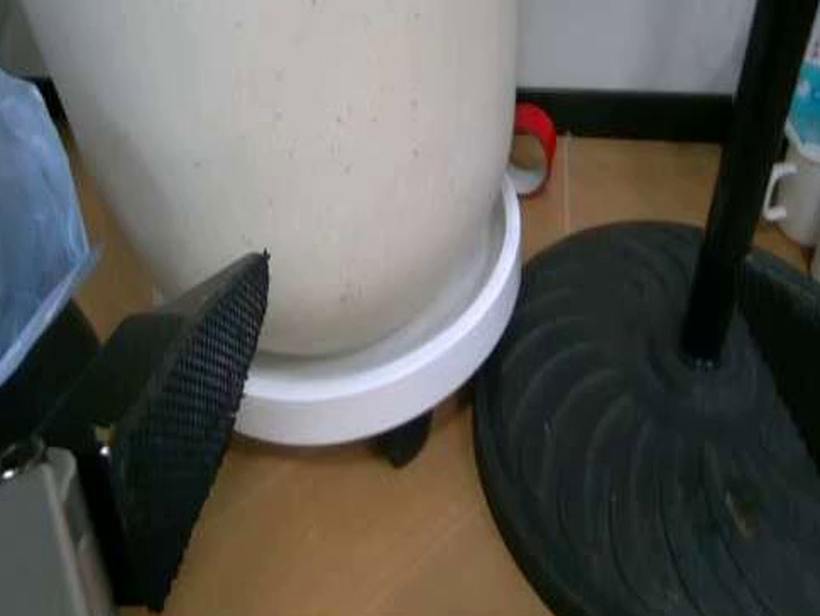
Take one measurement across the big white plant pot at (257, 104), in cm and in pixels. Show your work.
Physical size ~ 32.9 cm
Endpoints: (66, 104), (511, 104)
Size in pixels = 511 - 66 = 445 px
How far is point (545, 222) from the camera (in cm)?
75.2
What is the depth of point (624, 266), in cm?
60.3
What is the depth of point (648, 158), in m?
0.833
